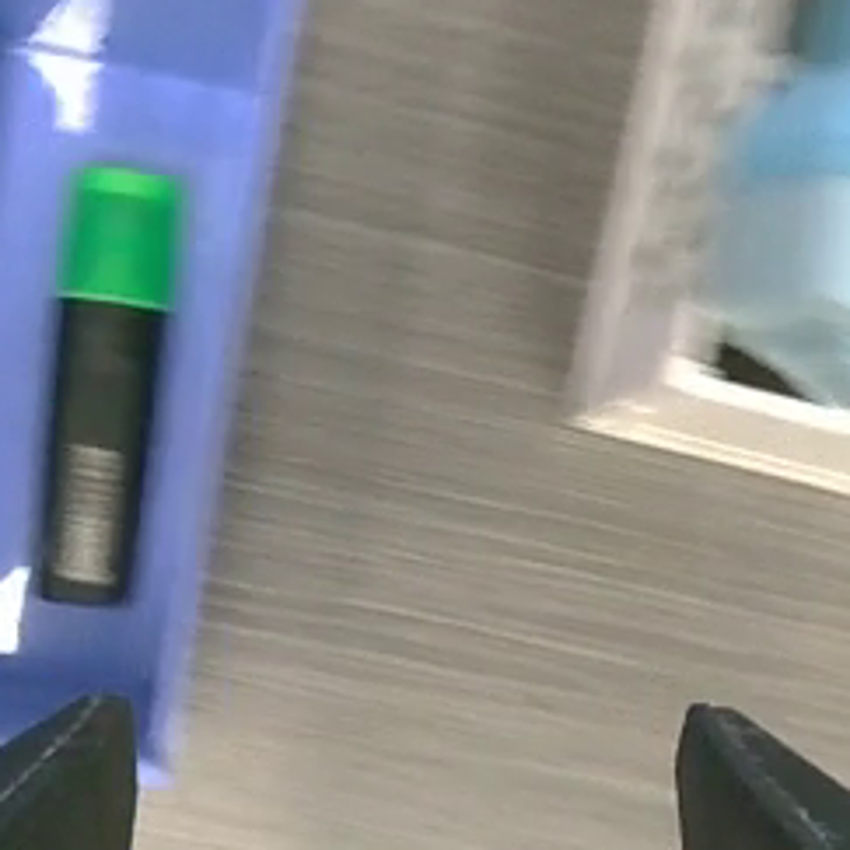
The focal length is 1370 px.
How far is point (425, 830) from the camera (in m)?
0.362
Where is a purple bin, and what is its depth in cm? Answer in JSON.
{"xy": [64, 50], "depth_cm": 33.9}
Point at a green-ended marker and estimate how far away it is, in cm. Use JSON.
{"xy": [120, 225], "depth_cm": 32.8}
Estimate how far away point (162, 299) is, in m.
0.333
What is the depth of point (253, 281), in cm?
35.3
